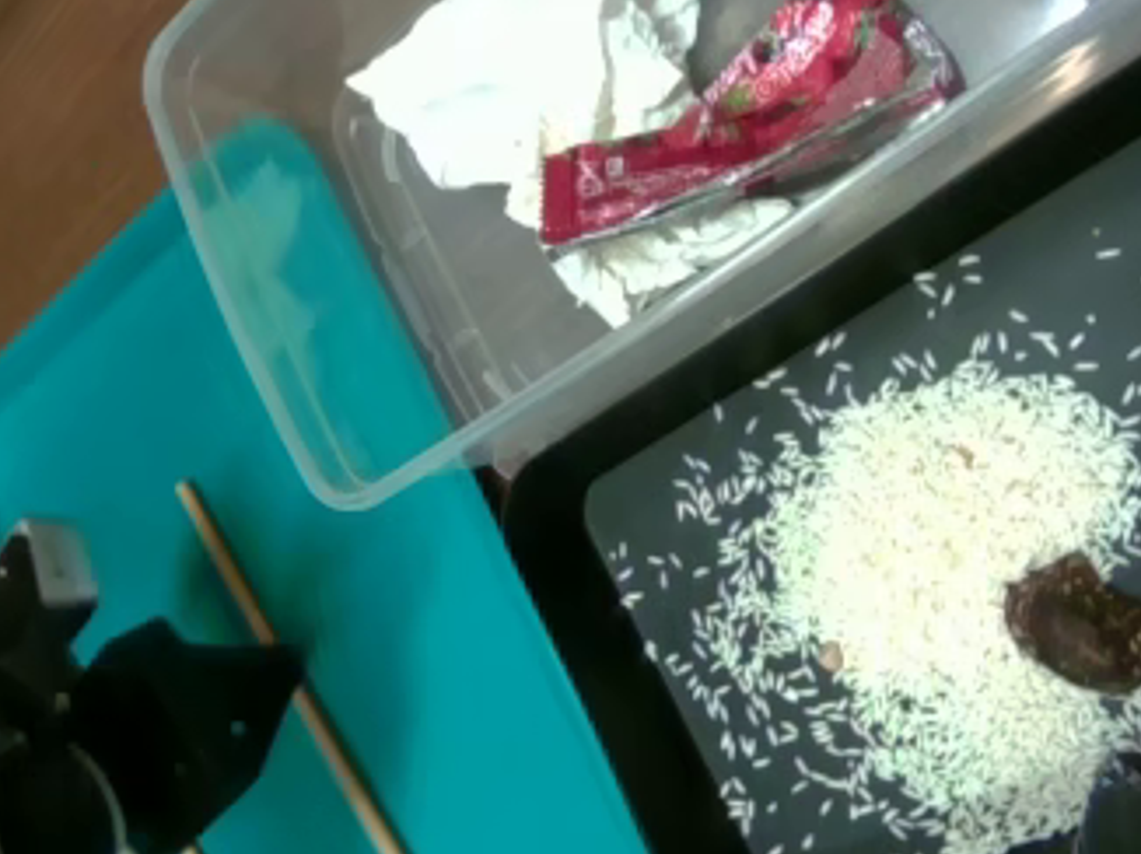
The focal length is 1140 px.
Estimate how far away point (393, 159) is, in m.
0.462
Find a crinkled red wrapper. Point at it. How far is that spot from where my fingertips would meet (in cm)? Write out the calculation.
Where the fingertips would meet: at (526, 811), depth: about 9.5 cm
Crinkled red wrapper: at (845, 68), depth: about 35.0 cm
Forward = object depth - fingertip depth = 35.0 - 9.5 = 25.5 cm
Right of the fingertips: about 9.8 cm
Down from the fingertips: about -13.6 cm
Distance = sqrt(forward^2 + right^2 + down^2) = sqrt(25.5^2 + 9.8^2 + (-13.6)^2) = 30.5 cm
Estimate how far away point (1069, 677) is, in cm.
33.2
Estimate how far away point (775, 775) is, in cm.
38.2
